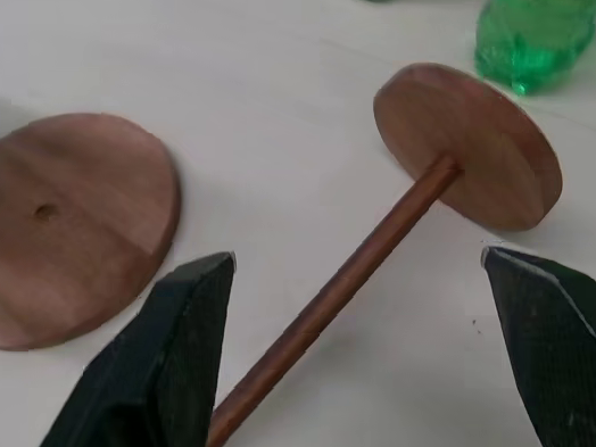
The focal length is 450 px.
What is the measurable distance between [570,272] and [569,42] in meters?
0.225

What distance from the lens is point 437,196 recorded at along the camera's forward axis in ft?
0.641

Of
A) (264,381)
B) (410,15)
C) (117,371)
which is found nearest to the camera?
(117,371)

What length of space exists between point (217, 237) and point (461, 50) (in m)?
0.192

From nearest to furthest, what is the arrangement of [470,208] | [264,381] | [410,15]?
[264,381]
[470,208]
[410,15]

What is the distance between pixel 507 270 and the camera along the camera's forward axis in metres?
0.091

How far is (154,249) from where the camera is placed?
23.1cm

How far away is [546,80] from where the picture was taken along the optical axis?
26.0 cm

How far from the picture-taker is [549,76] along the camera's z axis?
10.18 inches

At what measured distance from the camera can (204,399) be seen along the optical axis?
78mm

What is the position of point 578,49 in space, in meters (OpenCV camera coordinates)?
(0.162, -0.100, 0.251)

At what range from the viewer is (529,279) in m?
0.081

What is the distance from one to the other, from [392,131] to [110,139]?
16.0cm

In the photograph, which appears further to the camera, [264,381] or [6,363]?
[6,363]

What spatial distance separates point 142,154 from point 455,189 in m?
0.170

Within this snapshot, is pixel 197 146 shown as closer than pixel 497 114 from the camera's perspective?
No

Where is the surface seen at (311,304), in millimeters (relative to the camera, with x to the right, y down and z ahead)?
(5, 31, 170)

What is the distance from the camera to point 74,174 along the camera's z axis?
9.91 inches

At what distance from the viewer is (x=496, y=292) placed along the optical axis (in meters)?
0.097

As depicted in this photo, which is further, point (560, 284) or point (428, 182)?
point (428, 182)

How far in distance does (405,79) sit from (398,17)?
14.5cm

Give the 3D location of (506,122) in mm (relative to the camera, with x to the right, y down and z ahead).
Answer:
(78, -38, 164)
